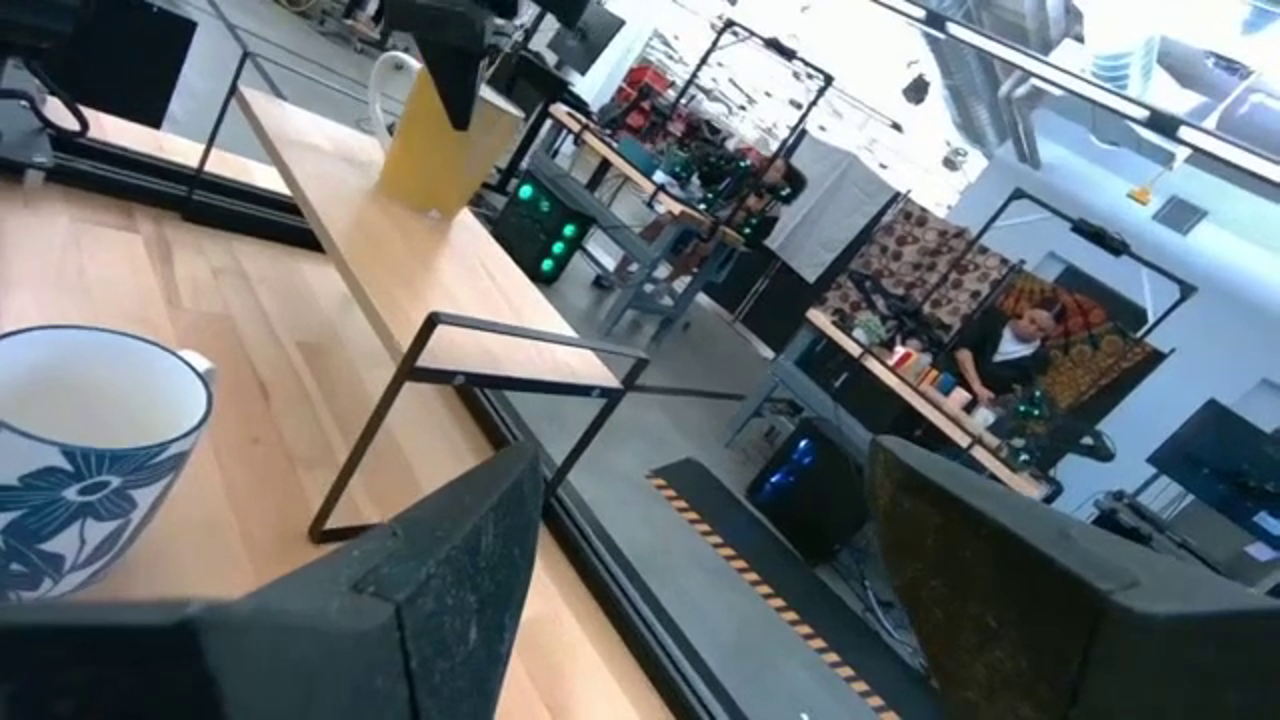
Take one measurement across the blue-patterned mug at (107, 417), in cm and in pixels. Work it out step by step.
Real size ~ 11.1 cm
Opposite edges: (107, 331), (107, 567)
Size in the image = 567 - 331 = 236 px
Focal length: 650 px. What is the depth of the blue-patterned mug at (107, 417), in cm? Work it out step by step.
Distance = focal length * real size / size in the image = 650 * 11.1 / 236 = 30.6 cm
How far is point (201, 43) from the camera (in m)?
3.594
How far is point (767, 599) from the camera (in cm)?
236.4
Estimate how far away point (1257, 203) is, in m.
3.803
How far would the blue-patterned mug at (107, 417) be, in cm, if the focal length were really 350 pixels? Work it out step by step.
Distance = focal length * real size / size in the image = 350 * 11.1 / 236 = 16.5 cm
